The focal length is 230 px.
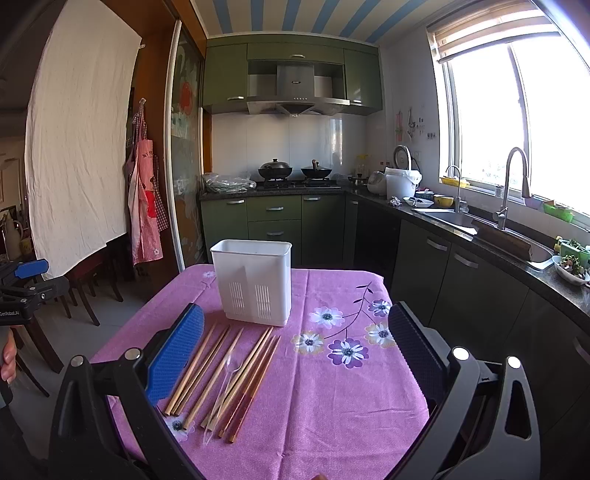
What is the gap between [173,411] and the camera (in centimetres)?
22.4

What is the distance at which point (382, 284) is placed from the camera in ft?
1.897

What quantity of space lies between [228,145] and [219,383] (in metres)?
2.340

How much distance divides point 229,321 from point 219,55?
2282mm

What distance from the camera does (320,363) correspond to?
337mm

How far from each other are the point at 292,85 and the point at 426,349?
7.580ft

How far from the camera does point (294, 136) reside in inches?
88.41

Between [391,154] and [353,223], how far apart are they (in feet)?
2.753

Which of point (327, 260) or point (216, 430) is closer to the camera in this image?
point (216, 430)

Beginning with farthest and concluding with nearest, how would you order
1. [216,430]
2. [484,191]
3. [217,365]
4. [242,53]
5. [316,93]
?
[316,93] → [242,53] → [484,191] → [217,365] → [216,430]

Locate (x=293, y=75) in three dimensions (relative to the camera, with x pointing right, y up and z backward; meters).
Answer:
(0.005, 1.617, -1.749)

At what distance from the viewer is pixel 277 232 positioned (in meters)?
2.016

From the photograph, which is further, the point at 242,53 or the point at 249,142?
the point at 249,142

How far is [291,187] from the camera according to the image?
78.79 inches

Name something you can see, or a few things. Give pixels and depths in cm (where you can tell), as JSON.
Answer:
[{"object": "sink", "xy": [453, 218], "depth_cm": 107.2}, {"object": "chopsticks", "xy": [207, 369], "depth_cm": 31.6}, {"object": "clear plastic spoon", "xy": [225, 384]}, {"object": "table", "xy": [332, 406], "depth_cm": 25.5}]

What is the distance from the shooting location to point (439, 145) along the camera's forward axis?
133.9 centimetres

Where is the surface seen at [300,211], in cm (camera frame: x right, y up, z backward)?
(6.6, 28.5, -196.9)

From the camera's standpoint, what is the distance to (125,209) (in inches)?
45.26
